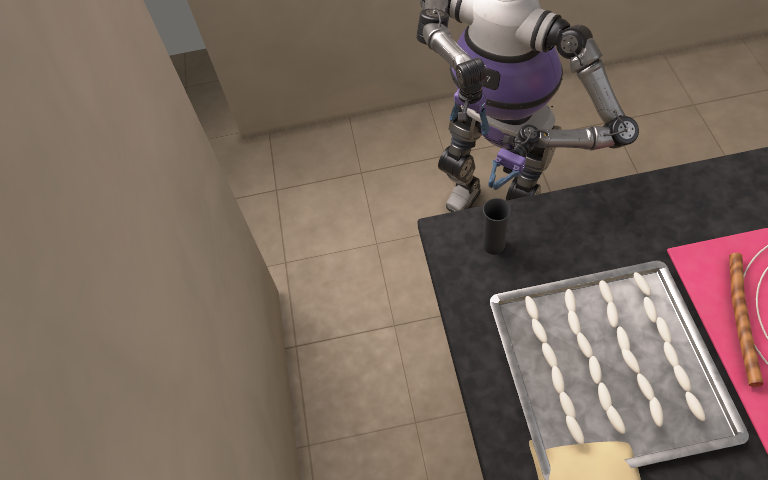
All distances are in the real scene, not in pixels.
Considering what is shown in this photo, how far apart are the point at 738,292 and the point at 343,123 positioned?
2243mm

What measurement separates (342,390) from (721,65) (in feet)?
8.891

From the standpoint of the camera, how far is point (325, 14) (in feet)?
10.411

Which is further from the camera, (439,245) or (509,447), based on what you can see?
(439,245)

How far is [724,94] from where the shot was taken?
3.617 meters

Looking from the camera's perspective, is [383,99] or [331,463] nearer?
[331,463]

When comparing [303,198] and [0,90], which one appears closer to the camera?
[0,90]

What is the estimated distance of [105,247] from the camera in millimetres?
1202

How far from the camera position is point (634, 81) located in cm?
372.3

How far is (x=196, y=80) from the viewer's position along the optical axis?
4035 millimetres

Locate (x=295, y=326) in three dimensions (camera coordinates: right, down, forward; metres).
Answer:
(-0.404, 0.395, 3.106)

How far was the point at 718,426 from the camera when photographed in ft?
6.487

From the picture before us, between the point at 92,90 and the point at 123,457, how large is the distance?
26.83 inches

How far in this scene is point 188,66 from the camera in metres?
4.107

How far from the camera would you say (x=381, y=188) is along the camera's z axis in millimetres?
3485

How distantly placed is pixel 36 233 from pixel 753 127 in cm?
351.7

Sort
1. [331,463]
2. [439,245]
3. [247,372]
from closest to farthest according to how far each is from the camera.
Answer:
[247,372], [439,245], [331,463]

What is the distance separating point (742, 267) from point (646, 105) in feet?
5.456

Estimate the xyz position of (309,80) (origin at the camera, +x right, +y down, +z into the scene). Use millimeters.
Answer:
(-382, -819, 3490)

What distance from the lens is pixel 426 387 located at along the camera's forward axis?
9.502 ft

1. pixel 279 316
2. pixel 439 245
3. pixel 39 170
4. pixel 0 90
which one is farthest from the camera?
pixel 279 316

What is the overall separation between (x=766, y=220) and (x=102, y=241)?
2.143 meters

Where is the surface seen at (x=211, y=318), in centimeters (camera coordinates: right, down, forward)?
(-46.8, 21.3, 184.5)
